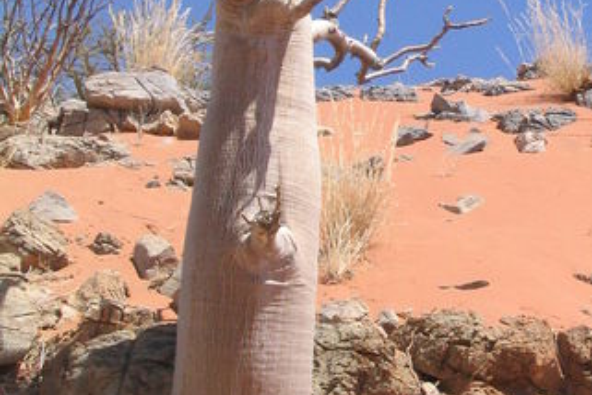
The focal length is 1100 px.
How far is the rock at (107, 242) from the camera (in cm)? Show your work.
Edge pixels: (90, 243), (122, 243)
Actual span ≈ 16.6 cm
Span in the image = 122 − 90 = 32 px
Depth = focal length × actual span / span in the image = 1100 × 16.6 / 32 = 570.6 cm
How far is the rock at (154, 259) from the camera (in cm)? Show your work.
Edge pixels: (132, 265), (174, 248)
Actual span ≈ 22.3 cm
Span in the image = √((174 − 132)² + (265 − 248)²) = 45 px
Depth = focal length × actual span / span in the image = 1100 × 22.3 / 45 = 545.1 cm
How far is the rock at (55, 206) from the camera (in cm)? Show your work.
Edge pixels: (28, 208), (73, 208)
Actual span ≈ 24.3 cm
Span in the image = 73 − 28 = 45 px
Depth = focal length × actual span / span in the image = 1100 × 24.3 / 45 = 594.0 cm
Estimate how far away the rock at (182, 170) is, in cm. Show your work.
Edge pixels: (186, 156), (186, 188)
Actual span ≈ 20.4 cm
Span in the image = 188 − 156 = 32 px
Depth = focal length × actual span / span in the image = 1100 × 20.4 / 32 = 701.2 cm
